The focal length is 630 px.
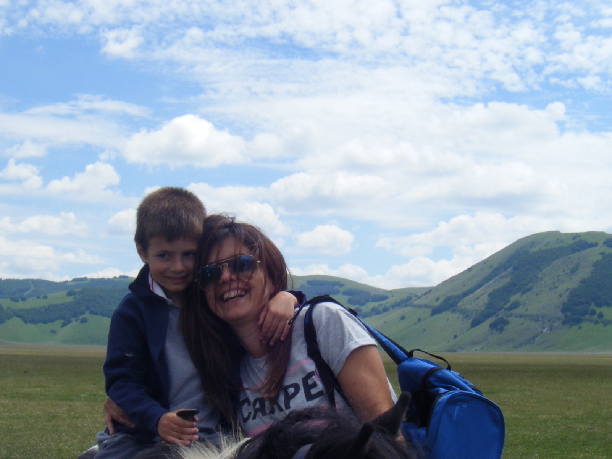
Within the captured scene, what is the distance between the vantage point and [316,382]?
248 cm

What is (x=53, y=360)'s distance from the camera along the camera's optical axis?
230 feet

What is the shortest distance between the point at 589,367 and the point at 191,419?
7113cm

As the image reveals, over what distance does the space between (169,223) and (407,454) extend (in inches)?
68.8

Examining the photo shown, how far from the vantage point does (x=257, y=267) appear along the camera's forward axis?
2777mm

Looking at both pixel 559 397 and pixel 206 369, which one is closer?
pixel 206 369

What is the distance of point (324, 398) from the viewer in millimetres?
2442

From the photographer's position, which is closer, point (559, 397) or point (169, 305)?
point (169, 305)

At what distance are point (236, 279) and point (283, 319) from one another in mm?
298

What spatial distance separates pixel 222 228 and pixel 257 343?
0.55 meters

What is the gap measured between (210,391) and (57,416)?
2129 centimetres

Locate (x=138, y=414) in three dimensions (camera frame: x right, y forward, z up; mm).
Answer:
(-705, 2608, -779)

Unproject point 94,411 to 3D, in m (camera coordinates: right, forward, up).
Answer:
(-7.94, 23.24, -6.83)

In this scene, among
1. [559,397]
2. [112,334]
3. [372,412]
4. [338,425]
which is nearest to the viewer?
[338,425]

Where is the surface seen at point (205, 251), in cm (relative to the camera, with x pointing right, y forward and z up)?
(-46, 288, -10)

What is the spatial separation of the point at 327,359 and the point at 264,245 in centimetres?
65

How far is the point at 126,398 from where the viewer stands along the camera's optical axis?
8.78 feet

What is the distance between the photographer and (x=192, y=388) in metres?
2.79

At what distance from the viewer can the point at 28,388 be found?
32.3m

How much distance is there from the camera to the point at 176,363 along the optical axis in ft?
9.23

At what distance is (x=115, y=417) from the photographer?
2910 mm

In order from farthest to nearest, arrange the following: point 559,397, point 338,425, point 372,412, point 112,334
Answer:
point 559,397 > point 112,334 > point 372,412 > point 338,425

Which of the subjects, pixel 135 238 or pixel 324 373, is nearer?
pixel 324 373
